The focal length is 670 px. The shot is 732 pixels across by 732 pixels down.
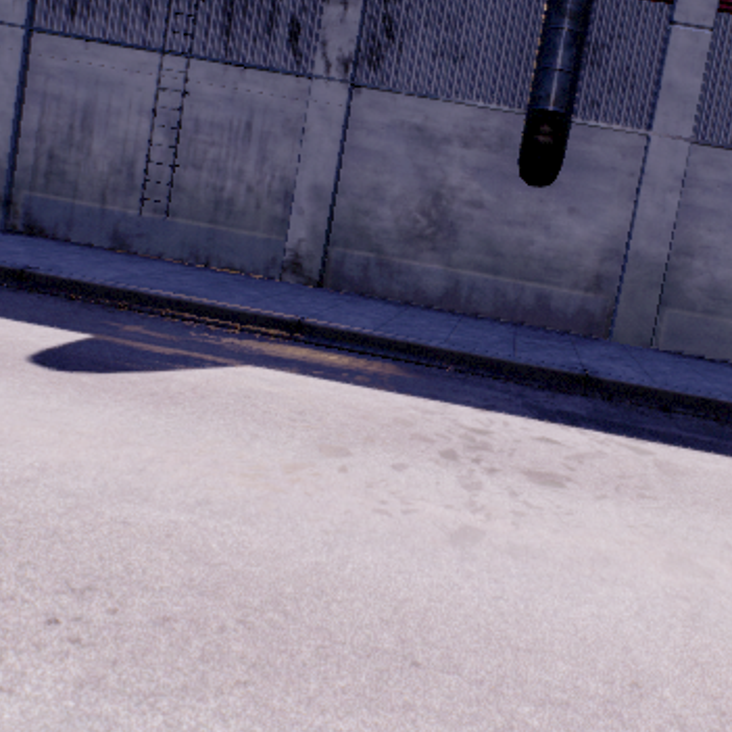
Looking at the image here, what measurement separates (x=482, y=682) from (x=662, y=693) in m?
1.06

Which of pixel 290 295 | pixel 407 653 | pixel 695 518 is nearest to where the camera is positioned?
pixel 407 653

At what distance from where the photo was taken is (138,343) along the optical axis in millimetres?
10059

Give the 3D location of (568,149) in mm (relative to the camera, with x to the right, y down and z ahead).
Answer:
(4707, -5058, 14492)

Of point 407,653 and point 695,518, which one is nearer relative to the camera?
point 407,653

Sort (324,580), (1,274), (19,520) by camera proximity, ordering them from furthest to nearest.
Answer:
(1,274) > (19,520) > (324,580)

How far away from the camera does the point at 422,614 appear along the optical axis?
4.46m

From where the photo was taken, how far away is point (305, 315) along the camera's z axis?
12457 millimetres

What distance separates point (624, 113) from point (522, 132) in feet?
9.15

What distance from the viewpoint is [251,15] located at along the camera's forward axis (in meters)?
15.6

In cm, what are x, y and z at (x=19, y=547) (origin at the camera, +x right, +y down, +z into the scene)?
(-208, 107, 480)

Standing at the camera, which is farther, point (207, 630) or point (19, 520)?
point (19, 520)

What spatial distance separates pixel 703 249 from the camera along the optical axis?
46.7 ft

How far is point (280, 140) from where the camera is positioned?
16.0 m

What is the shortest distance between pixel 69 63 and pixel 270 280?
7278 mm

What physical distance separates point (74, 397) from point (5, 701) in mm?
4393

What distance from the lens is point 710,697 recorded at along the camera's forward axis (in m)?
3.90

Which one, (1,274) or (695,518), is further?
(1,274)

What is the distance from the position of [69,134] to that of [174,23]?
3751 millimetres

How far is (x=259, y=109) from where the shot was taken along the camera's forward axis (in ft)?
52.5

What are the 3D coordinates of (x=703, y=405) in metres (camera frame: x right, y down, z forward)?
(5.65, 0.67, 10.56)

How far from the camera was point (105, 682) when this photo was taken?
147 inches

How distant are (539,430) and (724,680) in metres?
4.55
